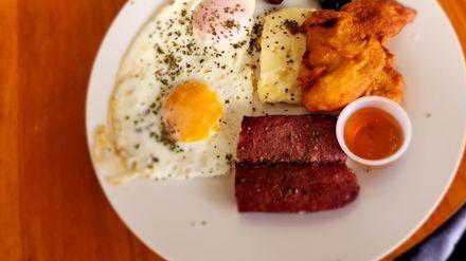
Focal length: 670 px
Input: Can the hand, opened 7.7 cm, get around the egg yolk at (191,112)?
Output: yes
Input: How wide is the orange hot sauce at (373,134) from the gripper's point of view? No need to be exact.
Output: 4 cm
